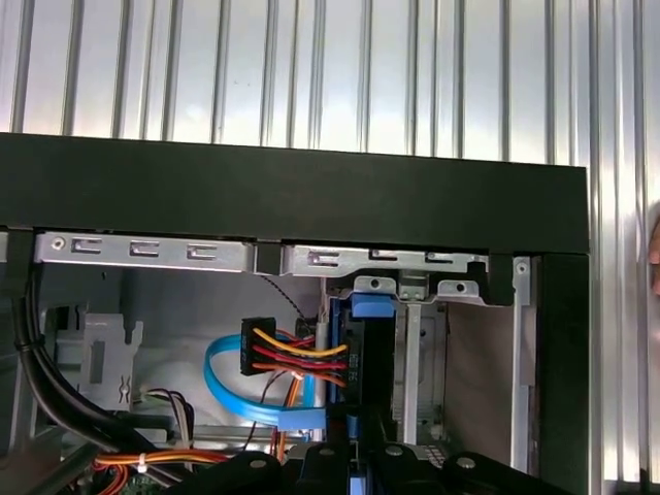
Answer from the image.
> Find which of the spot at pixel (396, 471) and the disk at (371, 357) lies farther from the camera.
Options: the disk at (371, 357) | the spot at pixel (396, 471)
the disk at (371, 357)
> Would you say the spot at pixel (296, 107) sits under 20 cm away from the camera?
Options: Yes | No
No
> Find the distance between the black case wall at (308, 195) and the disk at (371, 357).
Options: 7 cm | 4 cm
7 cm
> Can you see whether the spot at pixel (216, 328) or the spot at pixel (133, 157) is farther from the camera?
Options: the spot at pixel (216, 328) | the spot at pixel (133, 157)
the spot at pixel (216, 328)
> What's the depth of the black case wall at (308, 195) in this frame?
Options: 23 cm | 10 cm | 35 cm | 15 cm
15 cm
